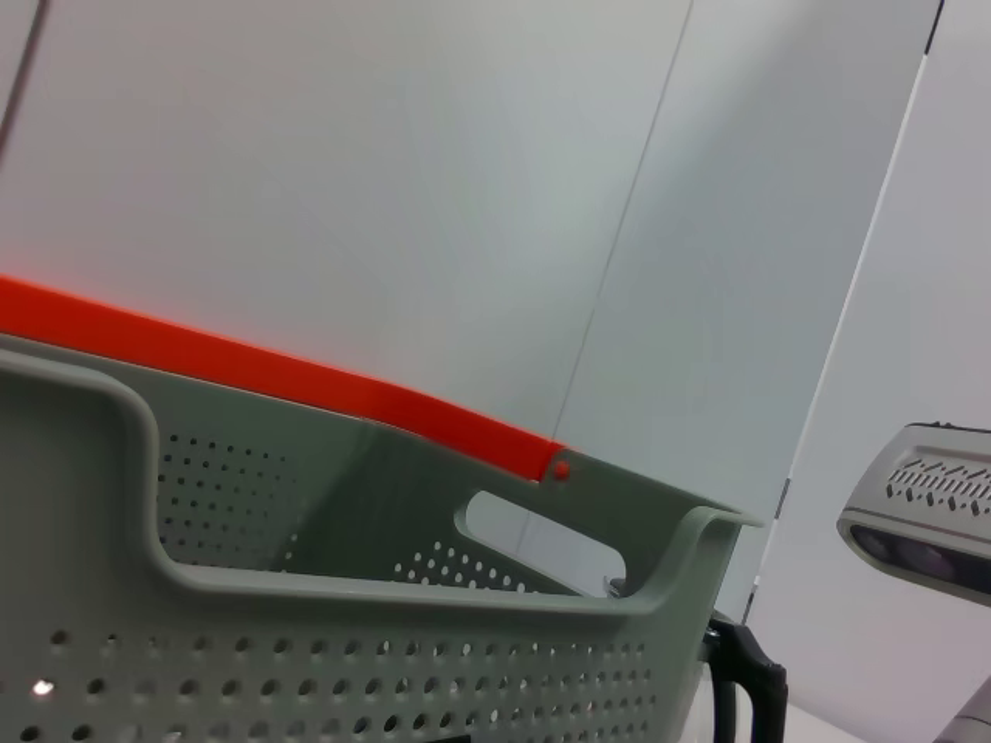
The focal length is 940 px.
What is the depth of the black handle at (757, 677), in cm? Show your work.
Real span ≈ 4.2 cm
Edge pixels: (713, 682), (786, 675)
Span in the image = √((786 − 713)² + (682 − 675)²) = 73 px
Distance from the camera = focal length × real span / span in the image = 940 × 4.2 / 73 = 54.1 cm
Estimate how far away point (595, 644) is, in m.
0.311
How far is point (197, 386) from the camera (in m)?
0.463
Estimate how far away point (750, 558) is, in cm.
93.5
